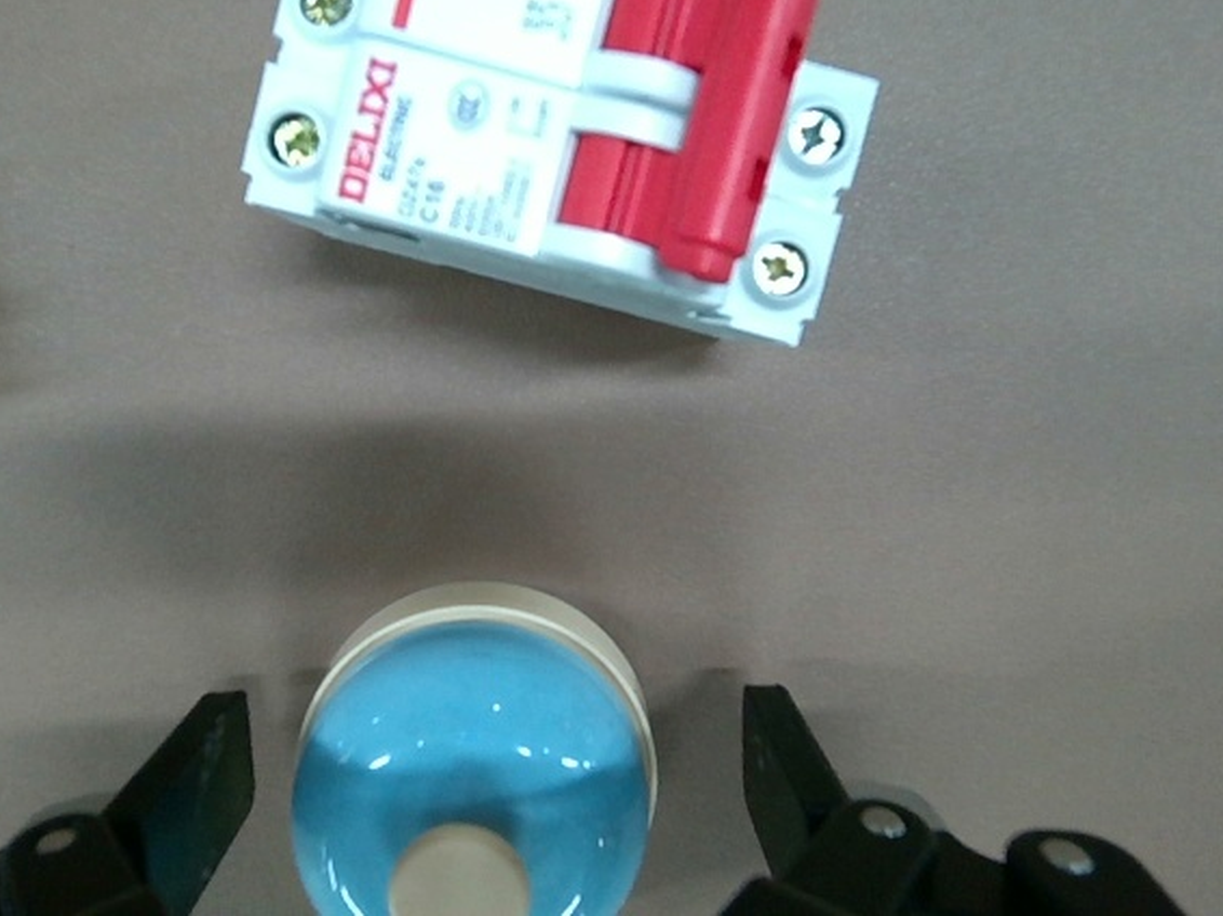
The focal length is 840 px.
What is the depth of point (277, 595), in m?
0.153
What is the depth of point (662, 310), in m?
0.112
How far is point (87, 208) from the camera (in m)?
0.146
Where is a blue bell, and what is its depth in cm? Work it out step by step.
Location: (476, 755)
Opposite edges: (299, 748), (653, 748)
Apparent span = 653 - 299 = 354 px
Actual span ≈ 5.7 cm
Depth = focal length * actual span / apparent span = 840 * 5.7 / 354 = 13.5 cm
